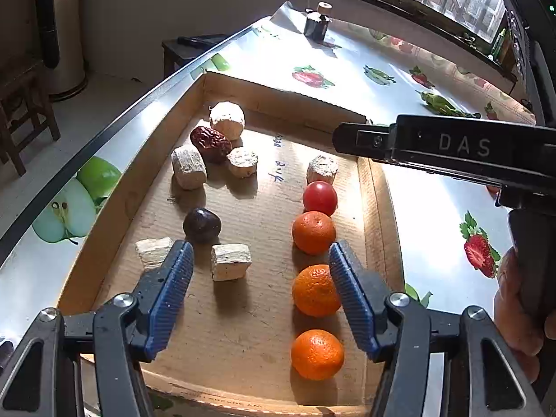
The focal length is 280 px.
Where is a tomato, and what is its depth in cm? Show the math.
Pixel: (319, 196)
Endpoints: (303, 194), (337, 200)
Apparent size = sqrt((337 - 303)**2 + (200 - 194)**2) = 35 px
Actual size ~ 2.9 cm
Depth = focal length * actual size / apparent size = 280 * 2.9 / 35 = 23.2 cm
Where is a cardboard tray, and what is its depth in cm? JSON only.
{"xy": [226, 357], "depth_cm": 14.4}
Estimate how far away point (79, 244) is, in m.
0.168
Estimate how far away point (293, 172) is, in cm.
26.6
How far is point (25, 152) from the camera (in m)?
1.098
